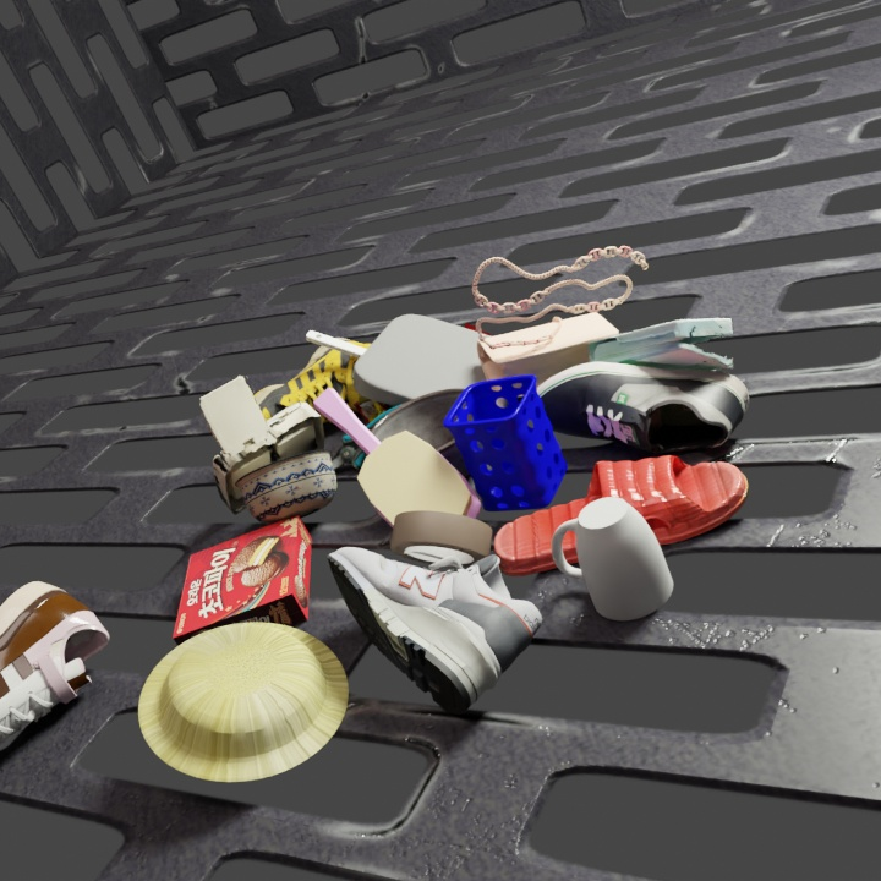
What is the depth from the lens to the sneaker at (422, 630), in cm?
101.2
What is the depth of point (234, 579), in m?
1.183
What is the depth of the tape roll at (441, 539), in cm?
106.0
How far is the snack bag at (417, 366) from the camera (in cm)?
143.0
